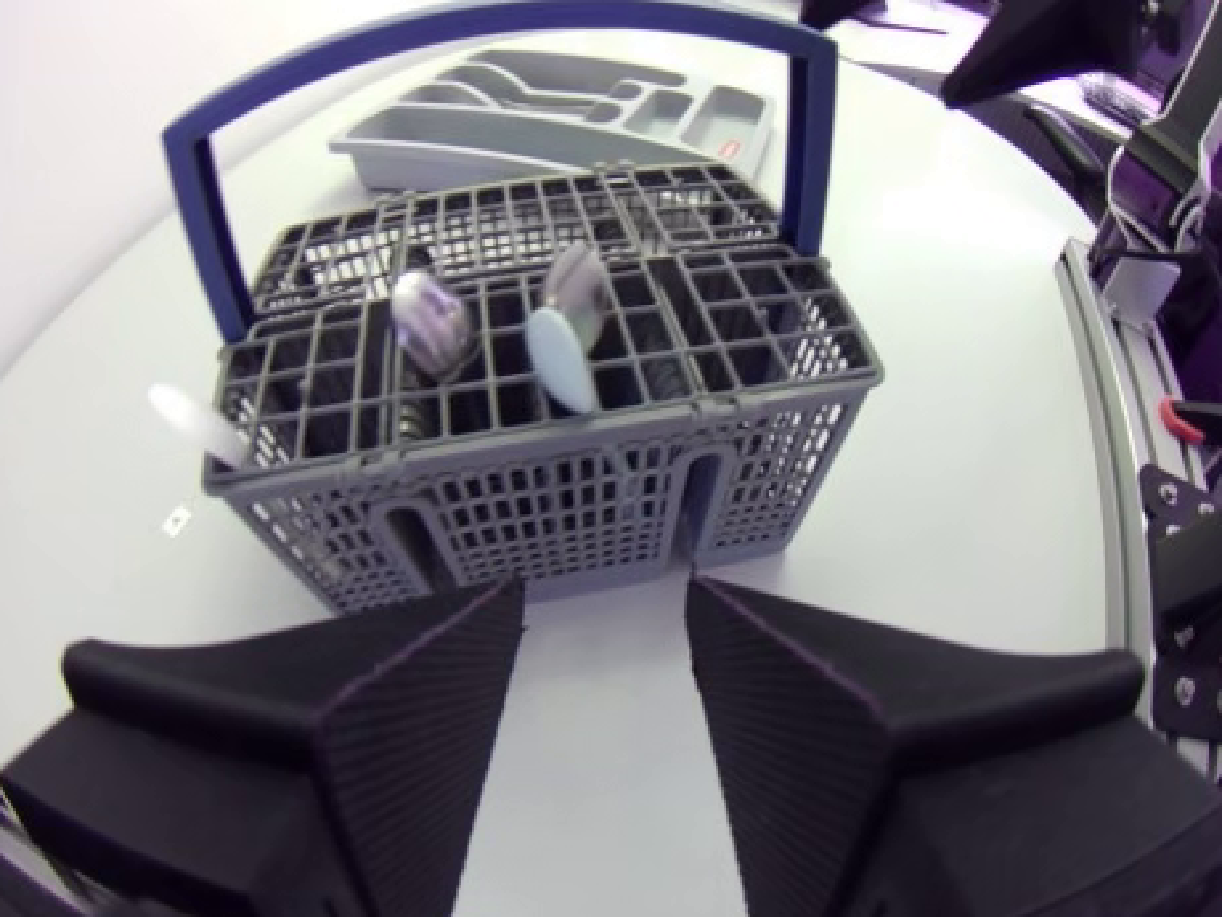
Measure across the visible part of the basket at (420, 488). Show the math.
Physical span ≈ 17.8 cm
Edge pixels: (510, 183), (565, 593)
Apparent span = √((565 - 510)² + (593 - 183)²) = 414 px
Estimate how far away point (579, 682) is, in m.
0.233
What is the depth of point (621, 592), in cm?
25.9
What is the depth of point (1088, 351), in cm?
34.3
